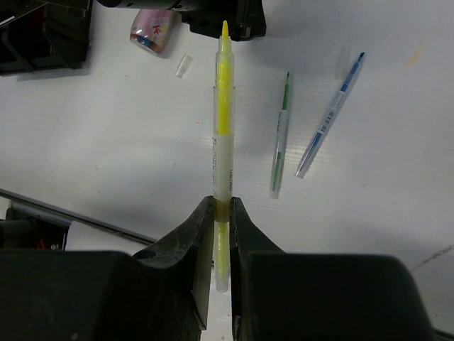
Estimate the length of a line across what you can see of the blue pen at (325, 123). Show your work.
Real size ~ 14.6 cm
Endpoints: (297, 176), (364, 53)
Size in pixels = sqrt((364 - 297)**2 + (176 - 53)**2) = 140 px
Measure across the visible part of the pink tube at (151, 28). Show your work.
Real size ~ 4.9 cm
Endpoints: (133, 22), (169, 34)
Size in pixels = sqrt((169 - 133)**2 + (34 - 22)**2) = 38 px
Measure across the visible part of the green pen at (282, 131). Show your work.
Real size ~ 14.5 cm
Endpoints: (274, 197), (290, 73)
Size in pixels = sqrt((290 - 274)**2 + (197 - 73)**2) = 125 px
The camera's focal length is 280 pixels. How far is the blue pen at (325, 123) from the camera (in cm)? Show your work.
Depth = focal length * real size / size in pixels = 280 * 14.6 / 140 = 29.2 cm
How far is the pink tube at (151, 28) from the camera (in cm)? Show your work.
Depth = focal length * real size / size in pixels = 280 * 4.9 / 38 = 36.1 cm
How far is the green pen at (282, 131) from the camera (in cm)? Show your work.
Depth = focal length * real size / size in pixels = 280 * 14.5 / 125 = 32.5 cm
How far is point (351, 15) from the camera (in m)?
0.30
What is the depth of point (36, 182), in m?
0.55
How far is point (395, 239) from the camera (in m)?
0.27
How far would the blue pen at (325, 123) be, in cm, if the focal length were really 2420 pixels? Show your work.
Depth = focal length * real size / size in pixels = 2420 * 14.6 / 140 = 252.4 cm
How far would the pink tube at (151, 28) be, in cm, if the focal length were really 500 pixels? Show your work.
Depth = focal length * real size / size in pixels = 500 * 4.9 / 38 = 64.5 cm
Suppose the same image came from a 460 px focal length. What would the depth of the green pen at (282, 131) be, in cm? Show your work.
Depth = focal length * real size / size in pixels = 460 * 14.5 / 125 = 53.4 cm
